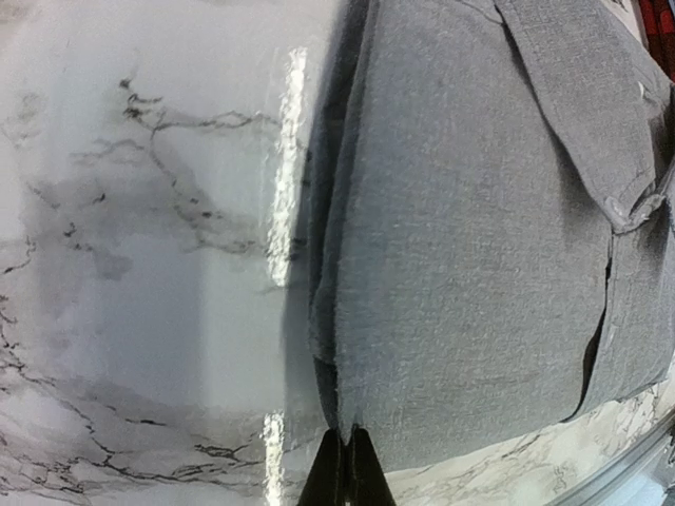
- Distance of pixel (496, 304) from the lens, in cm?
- It's roughly 13.4 centimetres from the lens.
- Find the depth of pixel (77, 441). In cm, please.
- 8.8 centimetres.
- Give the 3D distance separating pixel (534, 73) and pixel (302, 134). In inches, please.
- My estimate is 4.4 inches.
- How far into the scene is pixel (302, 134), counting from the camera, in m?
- Roughly 0.105 metres.
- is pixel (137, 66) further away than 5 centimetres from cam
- Yep
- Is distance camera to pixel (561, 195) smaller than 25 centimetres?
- Yep
